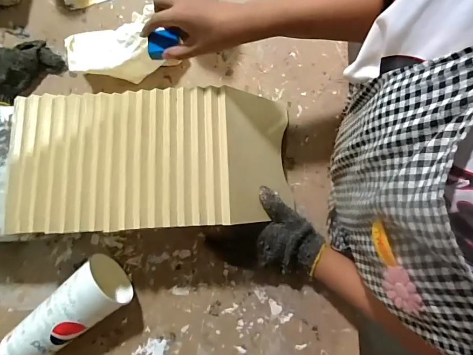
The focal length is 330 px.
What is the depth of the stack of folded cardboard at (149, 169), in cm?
50.2
